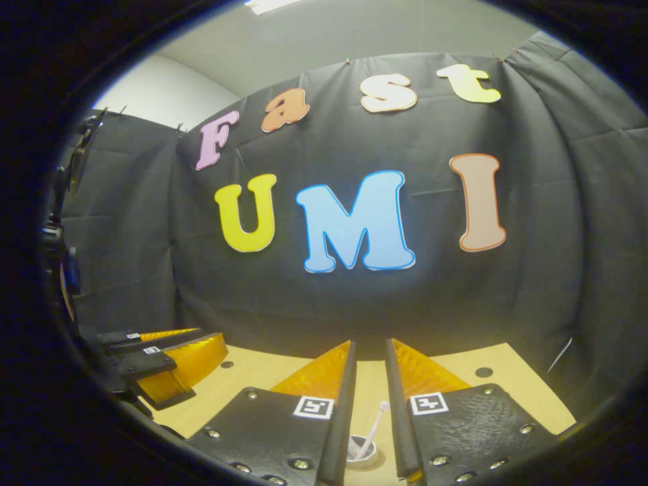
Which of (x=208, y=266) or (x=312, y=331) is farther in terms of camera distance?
(x=208, y=266)

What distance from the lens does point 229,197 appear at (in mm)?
793

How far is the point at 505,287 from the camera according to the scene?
45.5 centimetres

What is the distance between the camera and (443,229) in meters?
0.509

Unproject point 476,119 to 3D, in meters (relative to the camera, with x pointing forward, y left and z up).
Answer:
(0.442, -0.415, 0.433)

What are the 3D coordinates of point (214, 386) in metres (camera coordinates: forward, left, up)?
(0.522, 0.398, -0.515)

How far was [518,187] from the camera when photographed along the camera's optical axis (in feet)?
1.375

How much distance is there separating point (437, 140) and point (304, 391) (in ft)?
2.166

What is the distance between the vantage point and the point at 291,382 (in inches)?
3.49

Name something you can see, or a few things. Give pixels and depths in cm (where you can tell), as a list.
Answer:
- cup (361, 451)
- toothbrush (375, 420): 32.8 cm
- desktop (507, 398)

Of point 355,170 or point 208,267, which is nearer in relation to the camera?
point 355,170

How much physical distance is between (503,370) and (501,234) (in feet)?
1.415

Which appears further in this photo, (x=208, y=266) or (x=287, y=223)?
(x=208, y=266)

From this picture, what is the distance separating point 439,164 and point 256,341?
954 millimetres

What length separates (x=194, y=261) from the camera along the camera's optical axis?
886 millimetres

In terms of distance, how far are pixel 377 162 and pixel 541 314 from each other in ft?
2.351

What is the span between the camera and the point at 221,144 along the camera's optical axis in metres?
0.825

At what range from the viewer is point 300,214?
26.35 inches
